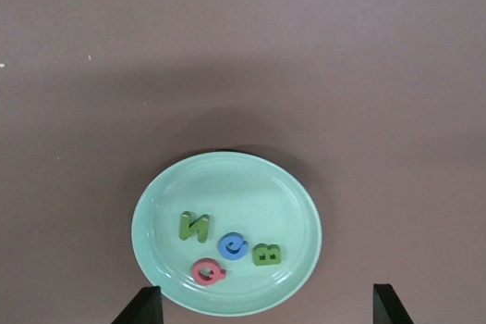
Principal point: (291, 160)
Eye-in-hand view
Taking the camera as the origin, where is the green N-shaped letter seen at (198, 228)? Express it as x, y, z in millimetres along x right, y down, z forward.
[-101, 73, 387]
